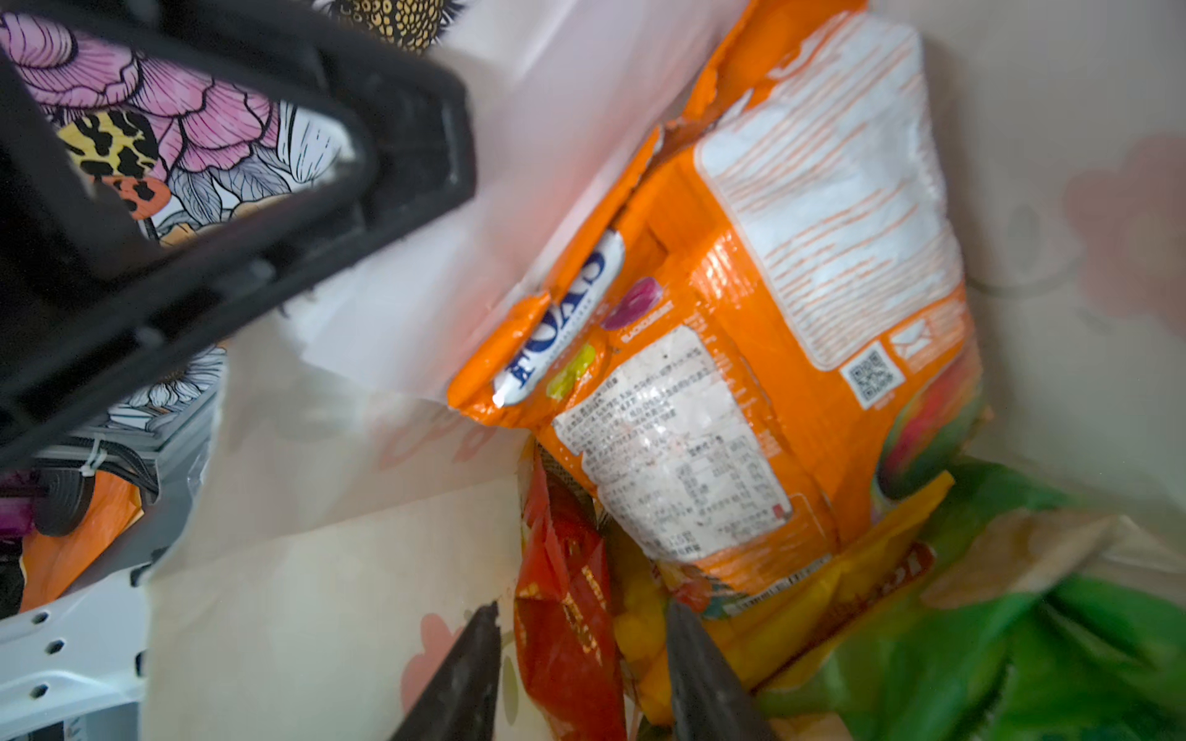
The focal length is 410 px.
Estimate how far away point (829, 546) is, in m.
0.121
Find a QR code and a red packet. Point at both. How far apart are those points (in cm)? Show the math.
QR code: pixel (871, 372), depth: about 10.0 cm
Red packet: pixel (570, 670), depth: about 13.6 cm
Gap in the image plane: about 11.6 cm
Depth gap = 13.6 - 10.0 = 3.6 cm
Total distance = sqrt(gap in the image plane^2 + depth gap^2) = sqrt(11.6^2 + 3.6^2) = 12.1 cm
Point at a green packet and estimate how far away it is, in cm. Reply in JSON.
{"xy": [1031, 641], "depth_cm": 9.5}
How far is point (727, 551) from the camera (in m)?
0.118
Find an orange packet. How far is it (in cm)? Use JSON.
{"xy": [731, 353], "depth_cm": 10.1}
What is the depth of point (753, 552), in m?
0.118
